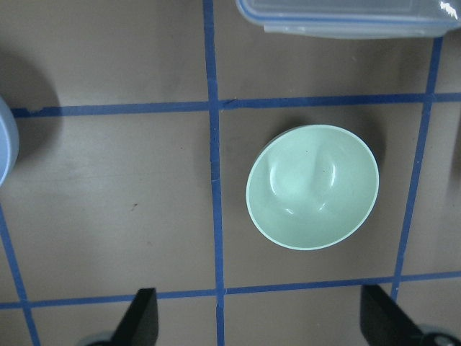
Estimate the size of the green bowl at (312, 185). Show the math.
True size ≈ 13.4 cm
Opposite edges: (246, 187), (377, 187)
Apparent size = 377 - 246 = 131 px
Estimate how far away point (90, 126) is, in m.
0.351
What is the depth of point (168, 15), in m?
0.321
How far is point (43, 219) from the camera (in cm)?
38.3
